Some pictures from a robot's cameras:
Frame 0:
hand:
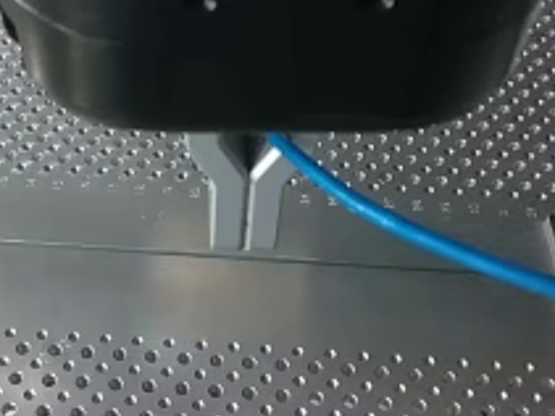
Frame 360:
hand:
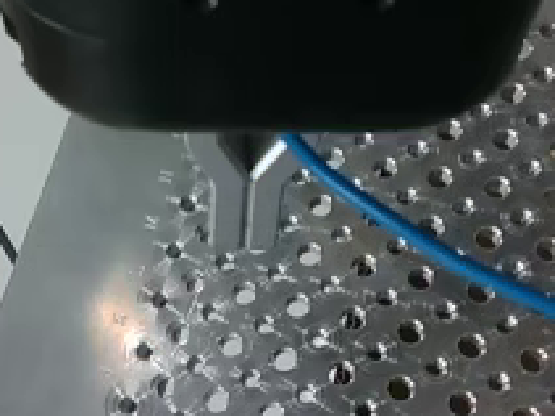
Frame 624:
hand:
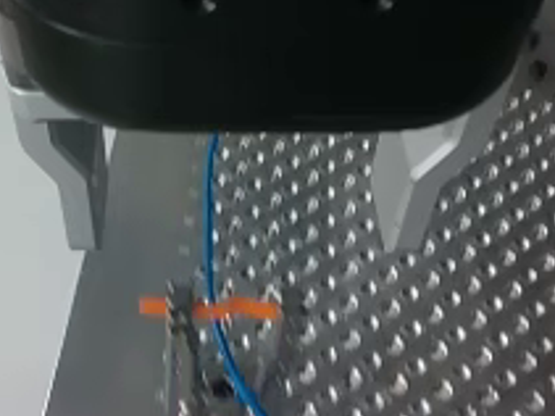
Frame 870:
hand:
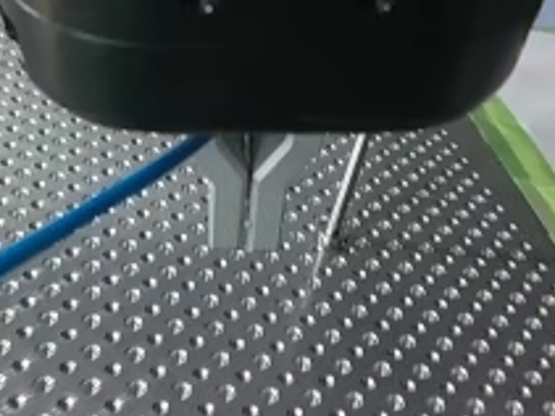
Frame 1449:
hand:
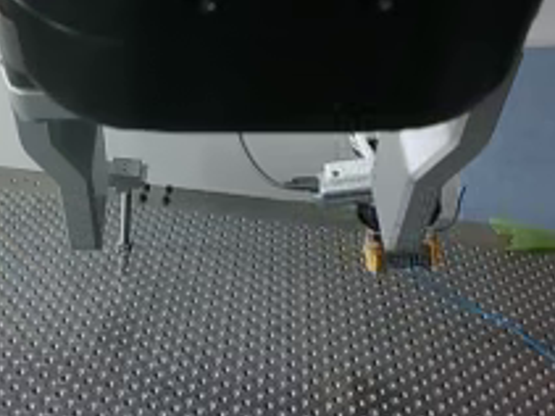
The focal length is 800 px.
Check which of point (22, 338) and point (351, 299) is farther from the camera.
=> Point (351, 299)
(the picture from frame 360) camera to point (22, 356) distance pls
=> 295 mm
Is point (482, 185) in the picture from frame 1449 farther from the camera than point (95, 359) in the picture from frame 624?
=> Yes
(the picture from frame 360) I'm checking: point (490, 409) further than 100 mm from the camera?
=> Yes
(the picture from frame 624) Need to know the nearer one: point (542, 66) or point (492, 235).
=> Point (492, 235)
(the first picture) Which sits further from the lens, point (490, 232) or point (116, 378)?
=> Point (490, 232)
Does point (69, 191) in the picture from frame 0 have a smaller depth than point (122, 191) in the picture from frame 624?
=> No
